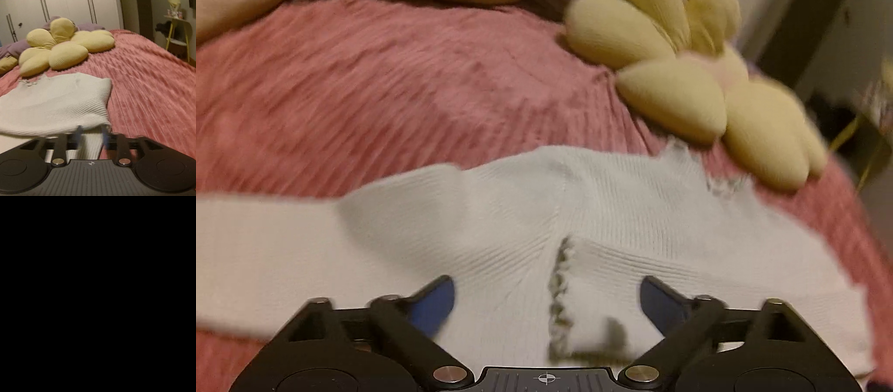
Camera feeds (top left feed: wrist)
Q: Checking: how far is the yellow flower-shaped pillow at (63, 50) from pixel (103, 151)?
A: About 375 millimetres.
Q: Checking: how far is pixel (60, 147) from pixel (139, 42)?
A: About 563 millimetres.
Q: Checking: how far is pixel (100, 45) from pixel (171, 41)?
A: About 1657 millimetres.
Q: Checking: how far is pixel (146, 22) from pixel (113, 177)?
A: About 3650 millimetres.
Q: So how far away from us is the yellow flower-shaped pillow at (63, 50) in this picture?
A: About 381 millimetres.
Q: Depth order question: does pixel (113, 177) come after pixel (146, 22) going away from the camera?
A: No.
